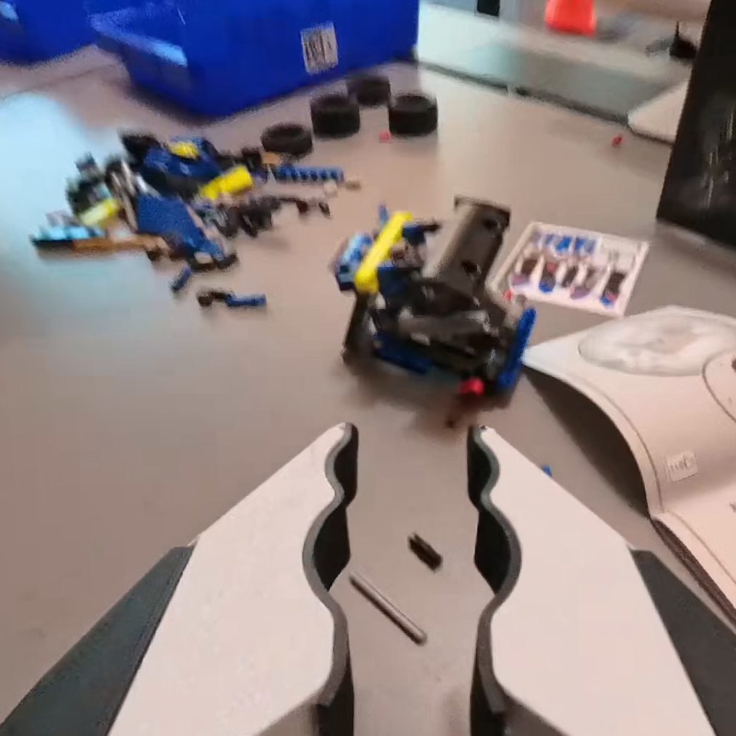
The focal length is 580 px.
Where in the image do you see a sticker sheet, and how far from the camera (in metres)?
(571, 266), 0.378 metres

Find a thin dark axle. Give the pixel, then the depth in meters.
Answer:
(386, 608), 0.205 meters

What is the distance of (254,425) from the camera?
11.63 inches

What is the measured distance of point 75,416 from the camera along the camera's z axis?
0.313 metres

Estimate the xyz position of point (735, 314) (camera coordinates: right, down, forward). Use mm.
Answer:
(208, -27, 325)

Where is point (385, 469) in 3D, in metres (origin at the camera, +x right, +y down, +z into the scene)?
(0.009, 0.049, 0.263)

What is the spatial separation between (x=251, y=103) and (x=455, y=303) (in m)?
0.473

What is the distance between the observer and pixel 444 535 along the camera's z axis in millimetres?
231

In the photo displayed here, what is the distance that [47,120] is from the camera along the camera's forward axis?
0.666 m

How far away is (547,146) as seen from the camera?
520mm

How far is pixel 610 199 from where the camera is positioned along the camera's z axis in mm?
442

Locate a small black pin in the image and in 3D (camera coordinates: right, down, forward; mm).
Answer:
[424,552], at (23, 75, 223)

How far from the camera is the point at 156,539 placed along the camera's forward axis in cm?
24.6

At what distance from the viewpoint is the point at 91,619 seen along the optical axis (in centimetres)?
21.9
